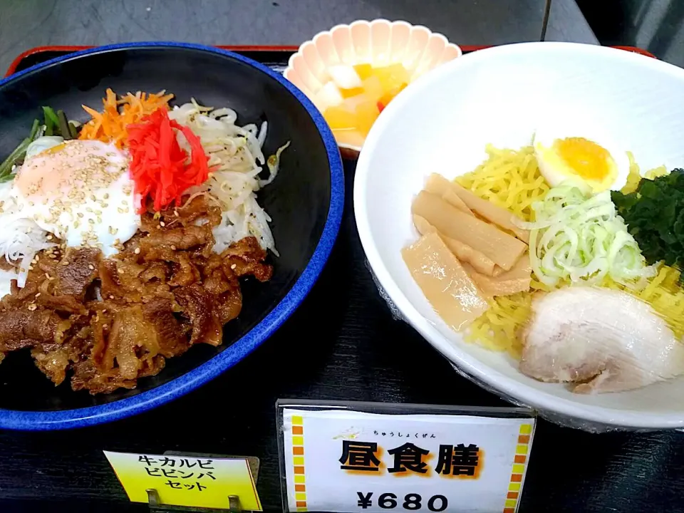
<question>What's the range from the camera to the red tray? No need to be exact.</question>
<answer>I'd estimate 56 cm.</answer>
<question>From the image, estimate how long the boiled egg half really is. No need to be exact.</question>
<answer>5 cm, roughly.</answer>
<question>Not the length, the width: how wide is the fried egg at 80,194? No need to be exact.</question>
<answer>About 7 cm across.</answer>
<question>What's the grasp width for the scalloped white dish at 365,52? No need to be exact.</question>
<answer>11 cm or so.</answer>
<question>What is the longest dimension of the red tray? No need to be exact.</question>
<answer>Around 43 cm long.</answer>
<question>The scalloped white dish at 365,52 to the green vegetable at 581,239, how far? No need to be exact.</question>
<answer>Close to 22 cm.</answer>
